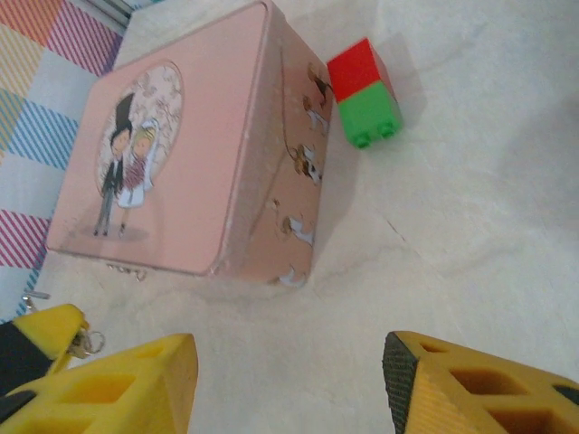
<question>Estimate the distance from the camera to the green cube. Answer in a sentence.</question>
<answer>The range from the camera to the green cube is 8.6 inches.</answer>
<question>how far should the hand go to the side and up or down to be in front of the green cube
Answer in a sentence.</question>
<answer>To aim the arm at the green cube, jog it 2.0 inches right and 1.3 inches up.</answer>
